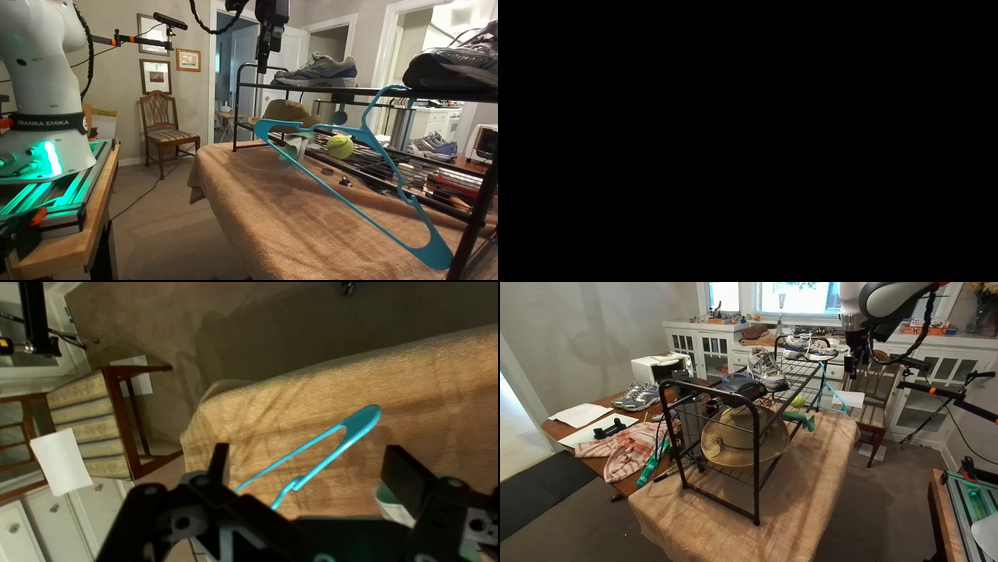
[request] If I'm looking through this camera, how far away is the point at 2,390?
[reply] Roughly 1.36 m
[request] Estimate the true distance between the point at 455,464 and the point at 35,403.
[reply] Roughly 1.61 m
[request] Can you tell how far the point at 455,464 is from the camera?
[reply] Roughly 0.45 m
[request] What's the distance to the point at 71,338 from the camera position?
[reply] Roughly 1.67 m
